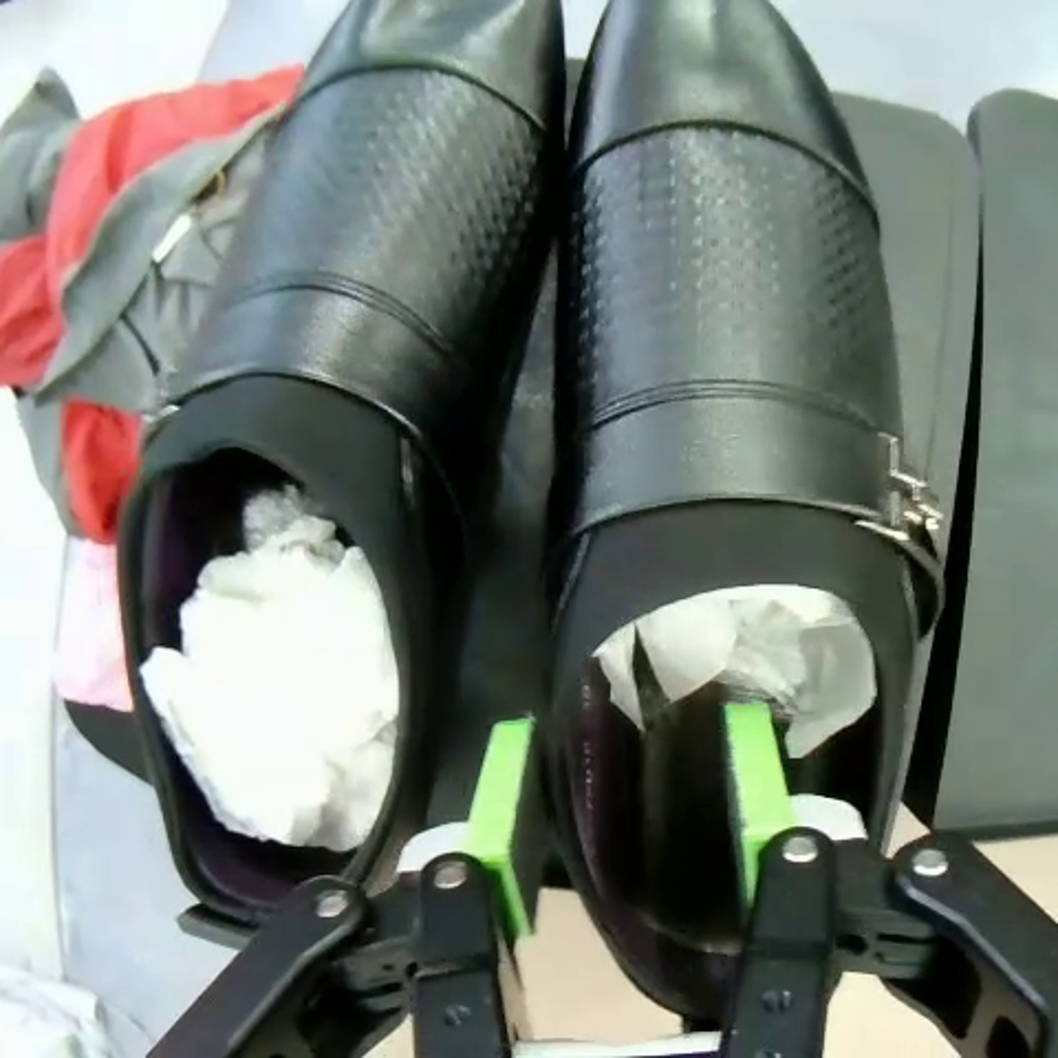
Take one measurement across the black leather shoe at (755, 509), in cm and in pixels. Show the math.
Physical size ≈ 7.2 cm
Edge pixels: (552, 506), (917, 513)
Size in pixels = √((917 - 552)² + (513 - 506)²) = 365 px
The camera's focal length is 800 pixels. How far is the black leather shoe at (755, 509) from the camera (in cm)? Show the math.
Depth = focal length × physical size / size in pixels = 800 × 7.2 / 365 = 15.8 cm
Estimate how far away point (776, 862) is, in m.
0.097
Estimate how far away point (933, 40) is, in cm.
119.7
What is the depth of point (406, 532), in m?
0.146
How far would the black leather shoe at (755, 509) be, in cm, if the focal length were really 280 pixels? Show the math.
Depth = focal length × physical size / size in pixels = 280 × 7.2 / 365 = 5.5 cm
